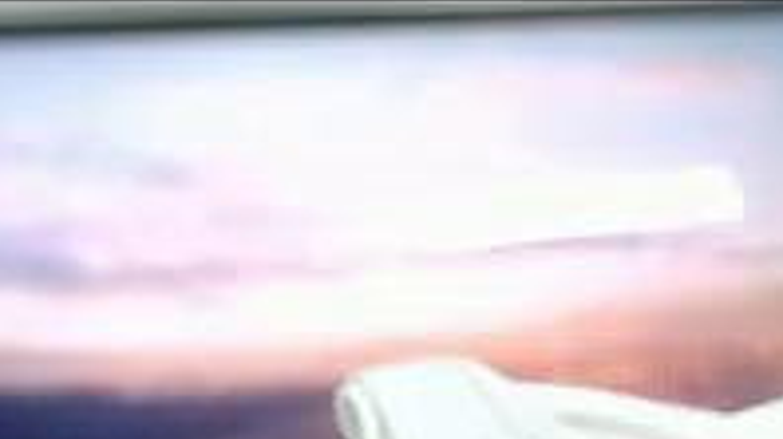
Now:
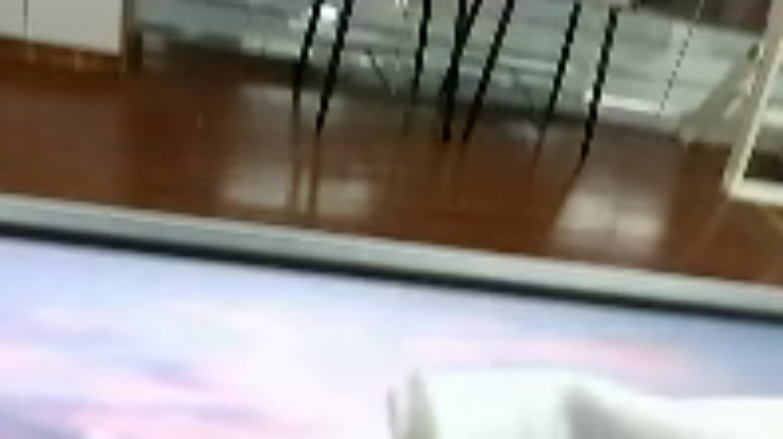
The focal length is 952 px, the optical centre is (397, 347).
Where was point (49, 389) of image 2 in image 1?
[39, 217]
